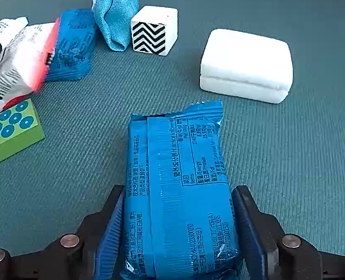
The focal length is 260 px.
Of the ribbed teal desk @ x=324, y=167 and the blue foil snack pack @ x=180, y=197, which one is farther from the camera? The ribbed teal desk
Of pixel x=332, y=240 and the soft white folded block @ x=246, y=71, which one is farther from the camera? The soft white folded block @ x=246, y=71
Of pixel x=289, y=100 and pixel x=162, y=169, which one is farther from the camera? Pixel x=289, y=100
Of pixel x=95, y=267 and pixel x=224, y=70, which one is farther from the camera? Pixel x=224, y=70
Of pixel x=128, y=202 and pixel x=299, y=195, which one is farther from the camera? Pixel x=299, y=195
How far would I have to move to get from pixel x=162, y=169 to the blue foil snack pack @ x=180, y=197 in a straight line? Approximately 1.6cm
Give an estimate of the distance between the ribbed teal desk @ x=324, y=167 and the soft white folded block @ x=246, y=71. Approximately 7.8cm
